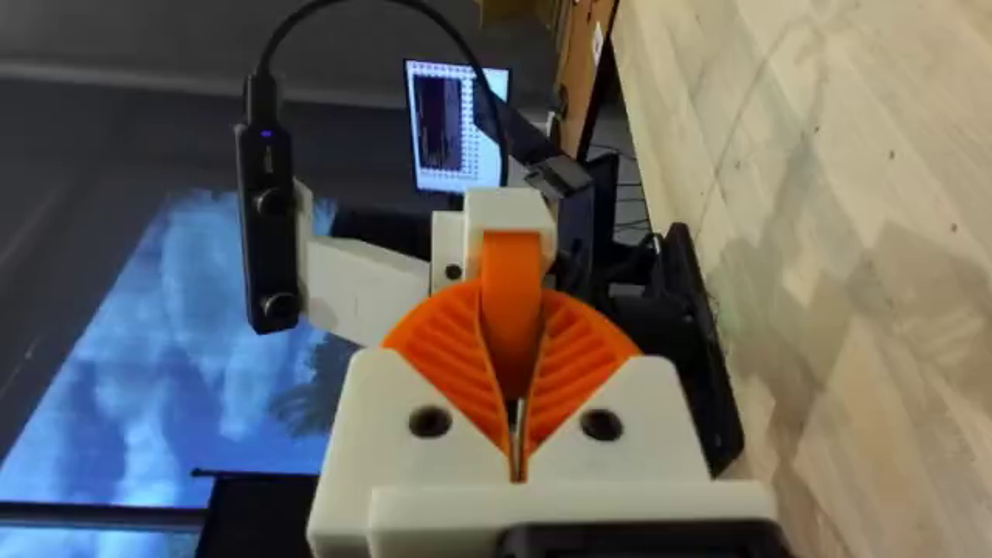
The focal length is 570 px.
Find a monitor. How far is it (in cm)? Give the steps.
Location: (456, 154)
Edges: (447, 65), (459, 193)
Span in pixels = √((459 - 447)² + (193 - 65)²) = 129 px
Physical span ≈ 45.9 cm
Depth = focal length × physical span / span in pixels = 570 × 45.9 / 129 = 202.8 cm
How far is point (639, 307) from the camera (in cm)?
41.7
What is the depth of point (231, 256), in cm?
214.2
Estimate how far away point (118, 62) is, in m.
2.324
